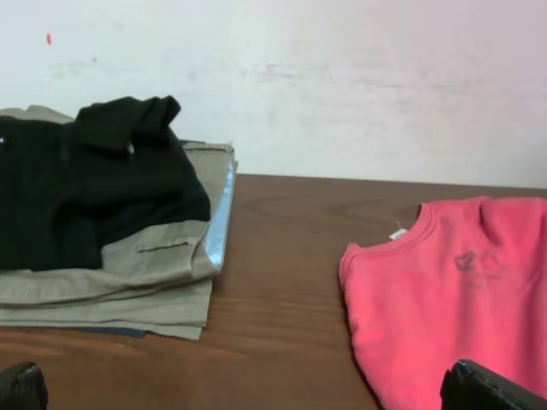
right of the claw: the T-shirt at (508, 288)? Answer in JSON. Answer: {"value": true}
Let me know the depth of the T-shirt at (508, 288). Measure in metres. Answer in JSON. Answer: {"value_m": 0.410}
